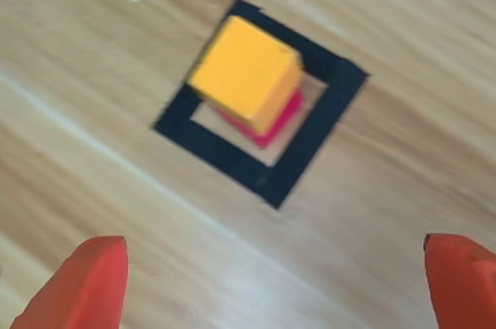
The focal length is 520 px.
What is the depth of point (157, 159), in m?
0.341
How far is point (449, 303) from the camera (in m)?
0.130
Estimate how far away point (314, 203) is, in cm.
32.1
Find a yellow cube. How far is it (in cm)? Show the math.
Position in the image: (248, 74)
Edge pixels: (209, 48), (288, 100)
Size in the image = sqrt((288 - 209)**2 + (100 - 48)**2) = 95 px
Real size ~ 4.9 cm
Distance from the camera = focal length * real size / size in the image = 520 * 4.9 / 95 = 26.8 cm
